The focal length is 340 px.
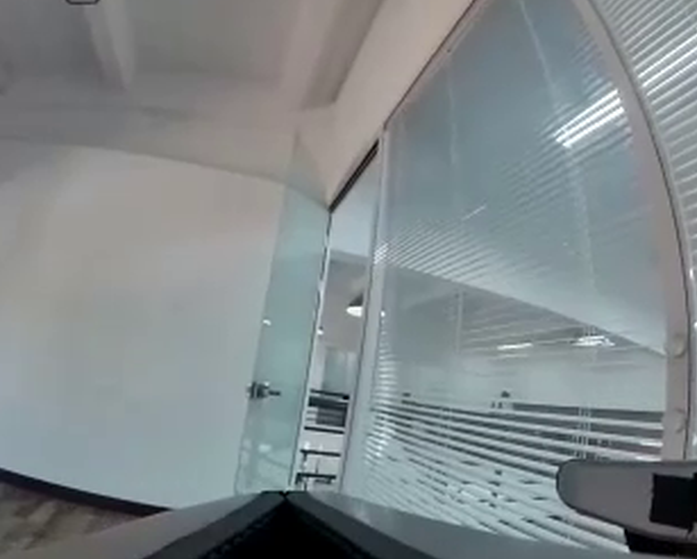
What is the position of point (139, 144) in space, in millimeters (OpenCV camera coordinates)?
(-1560, -1103, 2284)

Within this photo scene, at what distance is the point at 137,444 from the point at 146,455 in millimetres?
96

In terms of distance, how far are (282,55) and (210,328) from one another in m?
2.181

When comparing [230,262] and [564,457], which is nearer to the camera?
[564,457]

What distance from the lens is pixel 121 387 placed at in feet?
5.852

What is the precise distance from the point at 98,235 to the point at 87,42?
63.80 inches

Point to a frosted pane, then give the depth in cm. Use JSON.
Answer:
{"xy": [287, 348], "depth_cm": 175.2}

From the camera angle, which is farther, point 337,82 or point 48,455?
point 337,82

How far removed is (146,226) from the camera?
2079 mm

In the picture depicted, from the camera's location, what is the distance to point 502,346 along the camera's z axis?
74.5 cm

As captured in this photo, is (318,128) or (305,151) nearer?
(305,151)

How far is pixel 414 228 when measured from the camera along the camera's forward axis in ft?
4.103

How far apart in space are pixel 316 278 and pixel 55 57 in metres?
2.859

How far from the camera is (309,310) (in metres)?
2.179

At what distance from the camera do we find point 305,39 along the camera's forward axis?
2.331 meters

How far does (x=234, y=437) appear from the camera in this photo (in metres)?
1.989

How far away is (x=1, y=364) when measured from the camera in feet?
4.865

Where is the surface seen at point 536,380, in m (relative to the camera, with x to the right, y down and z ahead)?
(0.371, 0.185, 0.630)
